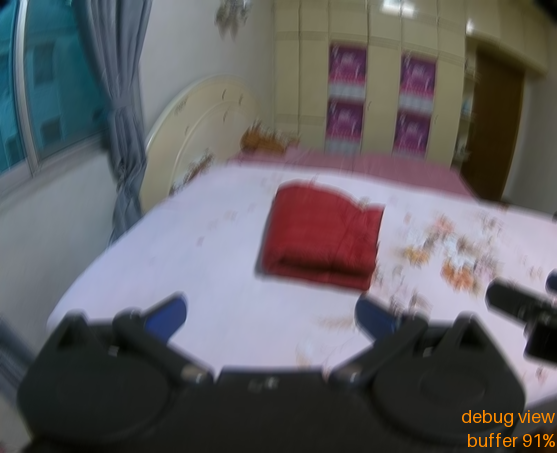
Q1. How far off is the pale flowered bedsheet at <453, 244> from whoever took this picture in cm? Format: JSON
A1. {"answer_cm": 58.5}

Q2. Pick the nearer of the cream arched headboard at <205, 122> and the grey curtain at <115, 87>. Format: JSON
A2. {"answer": "grey curtain"}

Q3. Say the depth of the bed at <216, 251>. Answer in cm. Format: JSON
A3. {"answer_cm": 55.4}

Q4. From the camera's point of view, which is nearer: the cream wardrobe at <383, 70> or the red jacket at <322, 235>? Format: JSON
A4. {"answer": "red jacket"}

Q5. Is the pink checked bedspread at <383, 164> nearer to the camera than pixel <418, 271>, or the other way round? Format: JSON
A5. {"answer": "pixel <418, 271>"}

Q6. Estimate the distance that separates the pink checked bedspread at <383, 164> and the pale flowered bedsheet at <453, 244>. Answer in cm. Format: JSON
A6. {"answer_cm": 146.9}

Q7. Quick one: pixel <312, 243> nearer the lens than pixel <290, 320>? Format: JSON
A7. {"answer": false}

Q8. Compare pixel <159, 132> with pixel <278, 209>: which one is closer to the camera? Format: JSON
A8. {"answer": "pixel <278, 209>"}

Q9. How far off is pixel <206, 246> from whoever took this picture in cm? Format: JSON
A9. {"answer_cm": 56.6}

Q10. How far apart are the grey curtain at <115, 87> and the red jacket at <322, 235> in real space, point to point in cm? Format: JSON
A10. {"answer_cm": 91.2}

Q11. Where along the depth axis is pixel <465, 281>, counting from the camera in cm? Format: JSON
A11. {"answer_cm": 46.3}

